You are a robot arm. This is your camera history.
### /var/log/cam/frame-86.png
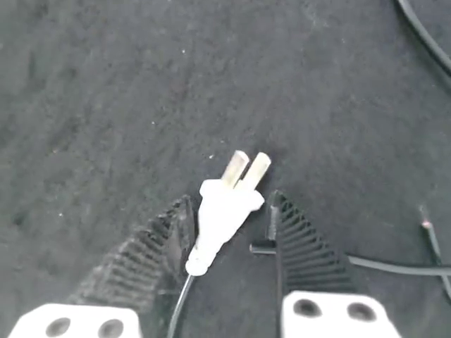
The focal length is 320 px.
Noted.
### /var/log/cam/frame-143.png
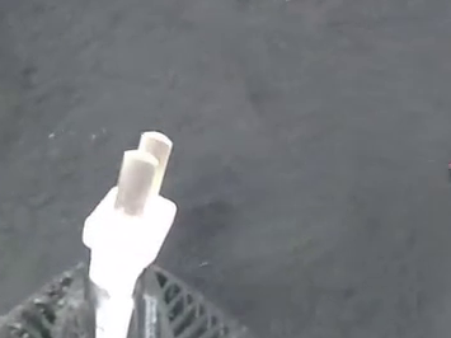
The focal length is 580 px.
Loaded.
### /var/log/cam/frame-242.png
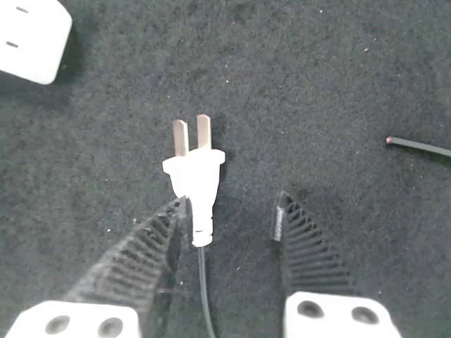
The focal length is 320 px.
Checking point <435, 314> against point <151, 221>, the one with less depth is point <151, 221>.
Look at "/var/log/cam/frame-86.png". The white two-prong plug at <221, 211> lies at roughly 113 mm from the camera.
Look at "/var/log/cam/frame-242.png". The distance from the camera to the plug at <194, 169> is 117 mm.
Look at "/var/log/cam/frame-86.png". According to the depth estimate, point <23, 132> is 112 mm from the camera.
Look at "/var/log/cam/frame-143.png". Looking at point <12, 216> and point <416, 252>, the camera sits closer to point <12, 216>.
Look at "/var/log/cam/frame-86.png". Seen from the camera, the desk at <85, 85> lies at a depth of 111 mm.
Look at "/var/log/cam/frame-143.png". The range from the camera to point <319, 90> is 175 mm.
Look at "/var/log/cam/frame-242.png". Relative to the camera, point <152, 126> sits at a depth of 129 mm.
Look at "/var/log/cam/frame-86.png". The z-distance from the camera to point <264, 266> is 129 mm.
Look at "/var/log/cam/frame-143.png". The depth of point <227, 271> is 170 mm.
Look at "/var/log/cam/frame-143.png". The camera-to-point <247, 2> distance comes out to 166 mm.
